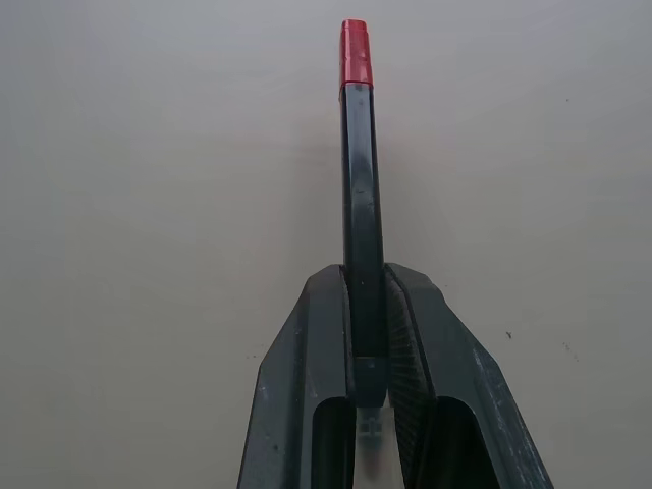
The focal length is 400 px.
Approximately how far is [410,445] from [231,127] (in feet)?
0.360

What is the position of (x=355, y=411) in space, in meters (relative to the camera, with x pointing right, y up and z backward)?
(0.004, -0.025, -0.061)

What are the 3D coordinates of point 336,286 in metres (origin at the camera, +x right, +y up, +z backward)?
(0.002, -0.008, -0.079)

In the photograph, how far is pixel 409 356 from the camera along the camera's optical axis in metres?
0.069

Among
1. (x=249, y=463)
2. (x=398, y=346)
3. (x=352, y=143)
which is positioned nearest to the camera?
(x=249, y=463)

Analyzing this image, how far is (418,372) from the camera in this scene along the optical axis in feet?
0.208

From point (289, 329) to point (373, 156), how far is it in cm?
4.8

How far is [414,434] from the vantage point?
6.6 centimetres

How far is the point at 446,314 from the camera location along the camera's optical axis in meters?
0.072

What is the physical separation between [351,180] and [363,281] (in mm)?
25

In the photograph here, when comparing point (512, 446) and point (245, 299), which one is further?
point (245, 299)

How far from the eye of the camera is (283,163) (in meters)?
0.129

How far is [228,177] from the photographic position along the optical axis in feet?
0.420

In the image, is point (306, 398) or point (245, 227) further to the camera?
point (245, 227)

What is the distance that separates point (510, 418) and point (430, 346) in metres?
0.015

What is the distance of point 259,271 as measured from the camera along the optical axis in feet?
0.381

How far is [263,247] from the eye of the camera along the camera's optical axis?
0.119 meters

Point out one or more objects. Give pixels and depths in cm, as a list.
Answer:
- marker [363,204]: 9.5 cm
